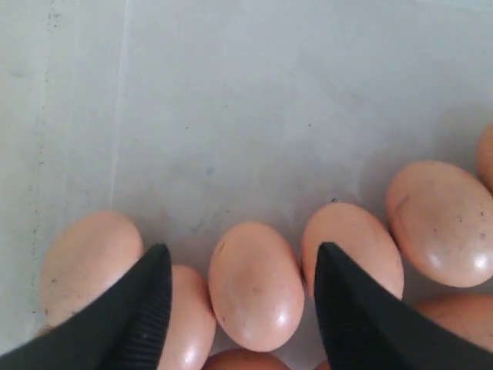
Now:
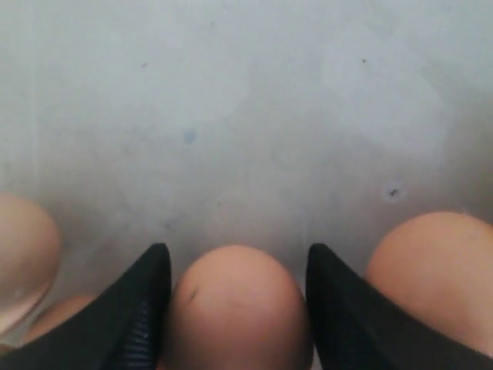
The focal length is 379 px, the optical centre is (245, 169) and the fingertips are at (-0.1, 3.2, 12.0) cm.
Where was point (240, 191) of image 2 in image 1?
[241, 202]
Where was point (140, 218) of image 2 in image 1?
[176, 225]
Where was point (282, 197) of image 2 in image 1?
[267, 204]
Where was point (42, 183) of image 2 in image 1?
[114, 203]
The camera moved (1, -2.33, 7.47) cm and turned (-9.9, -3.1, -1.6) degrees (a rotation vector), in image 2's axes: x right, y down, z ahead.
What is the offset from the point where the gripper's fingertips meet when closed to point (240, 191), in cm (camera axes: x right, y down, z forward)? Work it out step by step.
Match in image 1: (241, 202)
Lens distortion: small
Without the rotation = (241, 202) rotated by (9.9, 3.1, 1.6) degrees = (262, 137)
Shift in y = 137 - 191 = -54 px
Pixels from centre = 137 - 169 = -32 px
Depth = (focal length * move down - pixels from centre * move ahead) / shift = (379 * (-2.33) - (-32) * 7.47) / (-54) = (-883.07 - (-239.04)) / (-54) = -644.03 / (-54) = 11.9 cm
Right of the camera = (x - centre x) * depth / focal length = (240 - 245) * 11.9 / 379 = -0.2 cm
Down from the camera = (y - centre y) * depth / focal length = (191 - 169) * 11.9 / 379 = 0.7 cm
Offset = (right, down, depth) - fingertips = (-0.2, 0.7, 11.9) - (-0.1, 3.2, 12.0) = (-0.1, -2.5, -0.1) cm
Would closing now pinch that exact spot? no
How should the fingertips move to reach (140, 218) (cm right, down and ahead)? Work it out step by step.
Match in image 1: (176, 225)
Lens distortion: small
Without the rotation = (176, 225) rotated by (9.9, 3.1, 1.6) degrees = (197, 157)
Shift in y = 157 - 218 = -61 px
Pixels from centre = 157 - 169 = -12 px
Depth = (focal length * move down - pixels from centre * move ahead) / shift = (379 * (-2.33) - (-12) * 7.47) / (-61) = (-883.07 - (-89.64)) / (-61) = -793.43 / (-61) = 13.0 cm
Right of the camera = (x - centre x) * depth / focal length = (140 - 245) * 13.0 / 379 = -3.6 cm
Down from the camera = (y - centre y) * depth / focal length = (218 - 169) * 13.0 / 379 = 1.7 cm
Offset = (right, down, depth) - fingertips = (-3.6, 1.7, 13.0) - (-0.1, 3.2, 12.0) = (-3.5, -1.5, 1.0) cm
Would closing now pinch that exact spot? maybe
